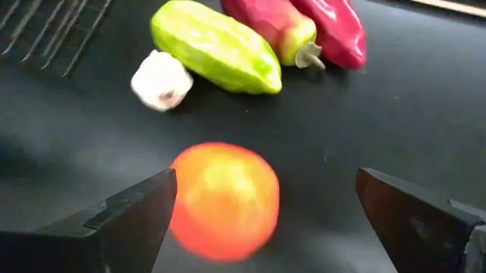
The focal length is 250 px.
The vertical component of the white garlic at <162, 80>'s offset from the gripper axis, in the wrist image, is thirty-one millimetres up.
Along where the gripper points, the separation between its tips and the green vegetable at <216, 46> is ninety-three millimetres.
In the wrist camera image, pointing straight at the green vegetable at <216, 46> requires the gripper to move up.
The approach depth from the fingertips to the white garlic at <162, 80> is about ninety-five millimetres.
I need to move sideways to line up with the white garlic at <162, 80>, and the move is seventy-six millimetres to the left.
